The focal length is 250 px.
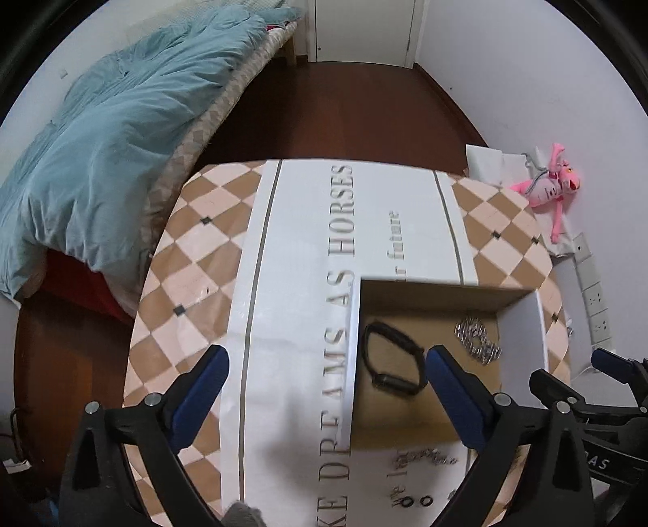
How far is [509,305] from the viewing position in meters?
0.205

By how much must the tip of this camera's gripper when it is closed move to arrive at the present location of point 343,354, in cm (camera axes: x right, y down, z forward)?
(1.6, 3.8, 9.1)

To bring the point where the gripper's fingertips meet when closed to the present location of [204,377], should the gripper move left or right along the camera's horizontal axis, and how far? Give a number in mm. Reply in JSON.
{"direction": "left", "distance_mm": 47}

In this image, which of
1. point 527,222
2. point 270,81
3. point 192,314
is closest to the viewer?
point 192,314

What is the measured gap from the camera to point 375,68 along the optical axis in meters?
1.518

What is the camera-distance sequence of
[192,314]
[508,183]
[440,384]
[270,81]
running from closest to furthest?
[440,384]
[192,314]
[508,183]
[270,81]

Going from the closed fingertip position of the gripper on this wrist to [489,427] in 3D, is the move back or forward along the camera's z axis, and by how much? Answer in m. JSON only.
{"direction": "back", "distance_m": 0.075}

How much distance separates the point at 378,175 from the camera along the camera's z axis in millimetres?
315

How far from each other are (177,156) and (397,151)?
943 mm

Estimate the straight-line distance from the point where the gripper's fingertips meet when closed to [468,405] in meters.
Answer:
0.081

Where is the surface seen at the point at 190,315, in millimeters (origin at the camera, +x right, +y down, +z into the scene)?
(-144, 42, 234)

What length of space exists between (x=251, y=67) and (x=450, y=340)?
96.0 cm

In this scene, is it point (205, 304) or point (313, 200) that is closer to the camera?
point (205, 304)

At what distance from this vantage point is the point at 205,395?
0.266 feet

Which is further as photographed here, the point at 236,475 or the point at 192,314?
the point at 192,314

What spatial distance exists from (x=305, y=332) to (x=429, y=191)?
243 millimetres

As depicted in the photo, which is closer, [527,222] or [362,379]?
[362,379]

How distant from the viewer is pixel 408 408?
0.647 feet

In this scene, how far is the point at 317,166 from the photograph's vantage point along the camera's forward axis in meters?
0.322

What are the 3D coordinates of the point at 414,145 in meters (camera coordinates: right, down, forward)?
(0.426, -0.625, 1.028)

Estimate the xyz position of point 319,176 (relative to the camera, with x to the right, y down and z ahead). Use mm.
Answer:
(-9, -131, 313)

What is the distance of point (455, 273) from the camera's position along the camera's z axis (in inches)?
10.02

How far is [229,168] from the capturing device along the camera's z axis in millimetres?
325

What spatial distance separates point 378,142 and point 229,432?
1184 millimetres

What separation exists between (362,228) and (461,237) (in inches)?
5.05

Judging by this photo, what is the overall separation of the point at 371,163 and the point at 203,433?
0.390 metres

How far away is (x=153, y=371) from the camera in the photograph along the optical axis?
0.677 ft
